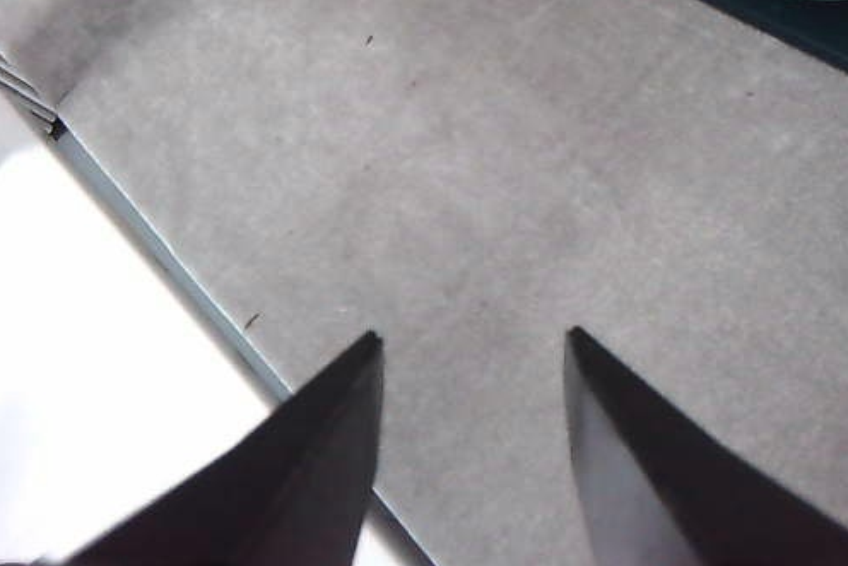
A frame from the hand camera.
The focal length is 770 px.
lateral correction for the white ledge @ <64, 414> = left
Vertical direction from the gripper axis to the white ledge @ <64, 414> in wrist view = down
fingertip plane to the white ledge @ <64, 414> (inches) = 8.4
